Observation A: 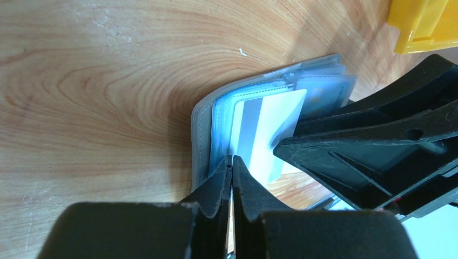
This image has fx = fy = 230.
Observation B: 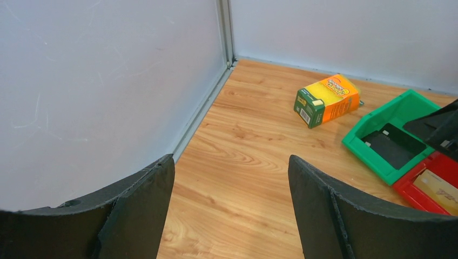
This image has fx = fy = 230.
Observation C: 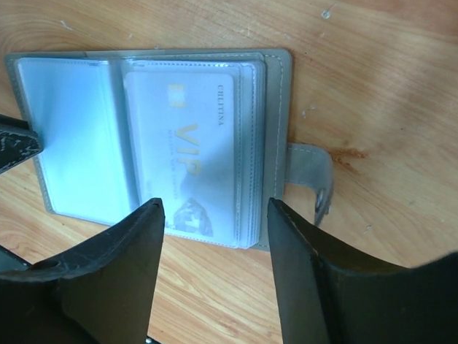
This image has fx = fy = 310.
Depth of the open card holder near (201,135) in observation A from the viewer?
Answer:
The depth is 11.9 centimetres.
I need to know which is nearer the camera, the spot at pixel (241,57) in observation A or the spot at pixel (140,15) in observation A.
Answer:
It looks like the spot at pixel (140,15) in observation A is nearer.
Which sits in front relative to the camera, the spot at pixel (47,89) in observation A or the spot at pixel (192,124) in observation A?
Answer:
The spot at pixel (47,89) in observation A is nearer.
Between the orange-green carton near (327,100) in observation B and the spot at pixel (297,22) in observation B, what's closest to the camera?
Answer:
The orange-green carton near (327,100) in observation B is in front.
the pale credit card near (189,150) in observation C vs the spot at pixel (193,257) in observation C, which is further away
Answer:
Probably the spot at pixel (193,257) in observation C.
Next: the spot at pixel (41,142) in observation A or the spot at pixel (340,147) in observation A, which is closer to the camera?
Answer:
The spot at pixel (41,142) in observation A is closer to the camera.
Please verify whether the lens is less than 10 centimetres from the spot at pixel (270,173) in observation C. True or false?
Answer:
False.
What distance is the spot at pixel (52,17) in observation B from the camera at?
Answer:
27.6 centimetres.
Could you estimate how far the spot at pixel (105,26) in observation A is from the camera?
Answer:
Somewhere near 7.3 centimetres.
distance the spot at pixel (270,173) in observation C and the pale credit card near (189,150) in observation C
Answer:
It comes to 4.1 centimetres.
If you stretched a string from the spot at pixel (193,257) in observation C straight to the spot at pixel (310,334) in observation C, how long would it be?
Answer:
The distance is about 12.4 centimetres.
